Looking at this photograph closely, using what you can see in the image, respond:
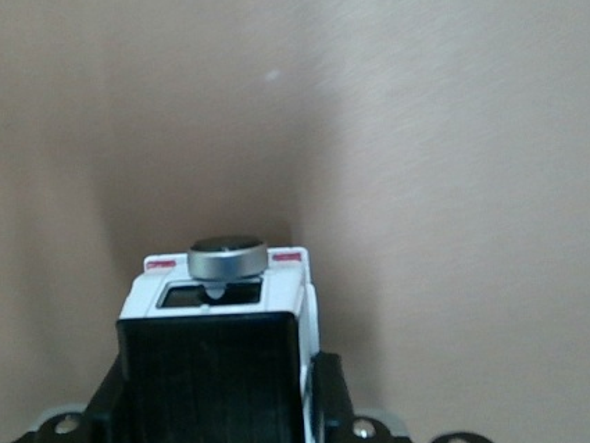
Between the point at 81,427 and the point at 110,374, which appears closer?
the point at 81,427

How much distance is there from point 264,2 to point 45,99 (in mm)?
78

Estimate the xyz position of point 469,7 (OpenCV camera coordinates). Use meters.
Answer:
(0.055, -0.067, 0.167)

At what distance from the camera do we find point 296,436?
13.0 centimetres

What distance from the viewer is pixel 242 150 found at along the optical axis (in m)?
0.174

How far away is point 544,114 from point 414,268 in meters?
0.065

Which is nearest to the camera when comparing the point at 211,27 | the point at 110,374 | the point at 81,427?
the point at 81,427

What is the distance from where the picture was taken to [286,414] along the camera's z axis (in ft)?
0.423

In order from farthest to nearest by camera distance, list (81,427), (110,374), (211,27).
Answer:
(211,27) > (110,374) > (81,427)

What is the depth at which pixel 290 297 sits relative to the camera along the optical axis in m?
0.131

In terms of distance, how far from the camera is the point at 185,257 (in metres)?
0.149

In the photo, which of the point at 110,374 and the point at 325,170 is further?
the point at 325,170

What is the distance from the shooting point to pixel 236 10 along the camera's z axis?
0.542 feet

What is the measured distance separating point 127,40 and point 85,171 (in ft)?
0.147

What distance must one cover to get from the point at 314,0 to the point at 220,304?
99mm

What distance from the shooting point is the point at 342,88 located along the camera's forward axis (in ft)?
0.560

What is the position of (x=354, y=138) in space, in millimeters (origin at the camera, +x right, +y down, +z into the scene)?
(19, -27, 174)

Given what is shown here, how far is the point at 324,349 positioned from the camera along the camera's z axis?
18.8 cm

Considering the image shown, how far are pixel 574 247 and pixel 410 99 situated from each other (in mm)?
74

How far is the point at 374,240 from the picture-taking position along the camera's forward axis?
0.593 ft

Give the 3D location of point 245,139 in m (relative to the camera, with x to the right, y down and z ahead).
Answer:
(-0.016, -0.027, 0.173)

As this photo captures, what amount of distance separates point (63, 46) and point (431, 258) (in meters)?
0.139

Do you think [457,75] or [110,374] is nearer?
[110,374]
